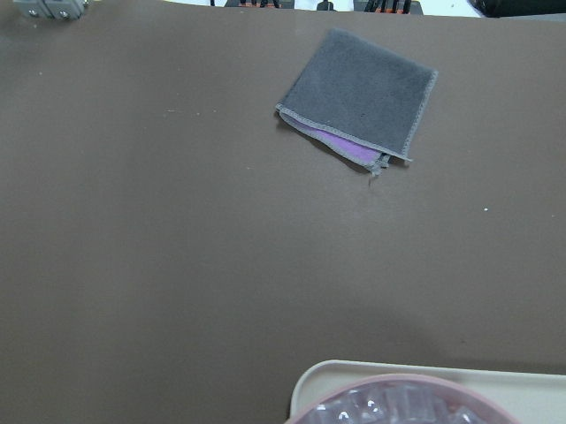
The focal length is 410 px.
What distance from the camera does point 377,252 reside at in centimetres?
36.6

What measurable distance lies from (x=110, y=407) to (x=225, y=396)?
91mm

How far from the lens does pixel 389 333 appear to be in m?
0.344

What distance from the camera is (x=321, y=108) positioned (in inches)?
15.77

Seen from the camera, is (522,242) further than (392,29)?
No

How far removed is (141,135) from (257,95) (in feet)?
0.398

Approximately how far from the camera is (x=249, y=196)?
0.382 m

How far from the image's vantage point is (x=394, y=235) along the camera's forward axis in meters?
0.371

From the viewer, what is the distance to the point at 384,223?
37.5 cm

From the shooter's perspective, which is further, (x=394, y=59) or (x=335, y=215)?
(x=394, y=59)

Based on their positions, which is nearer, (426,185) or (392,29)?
(426,185)

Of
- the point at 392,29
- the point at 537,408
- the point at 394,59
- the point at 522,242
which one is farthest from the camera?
the point at 392,29

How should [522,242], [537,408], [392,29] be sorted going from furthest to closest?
1. [392,29]
2. [522,242]
3. [537,408]

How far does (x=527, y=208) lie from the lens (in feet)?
1.247

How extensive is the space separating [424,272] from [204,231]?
0.655 ft

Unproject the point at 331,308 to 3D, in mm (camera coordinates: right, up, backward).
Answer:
(40, -84, -350)

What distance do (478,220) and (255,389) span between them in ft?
0.814

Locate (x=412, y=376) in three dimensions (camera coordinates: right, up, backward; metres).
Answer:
(0.077, -0.099, -0.244)

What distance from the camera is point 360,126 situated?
39.5 cm

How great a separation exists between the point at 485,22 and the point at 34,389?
560 millimetres

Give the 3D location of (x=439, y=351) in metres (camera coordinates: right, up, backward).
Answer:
(0.129, -0.117, -0.340)

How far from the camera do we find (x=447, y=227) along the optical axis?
0.374 metres

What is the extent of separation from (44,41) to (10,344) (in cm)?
30.8
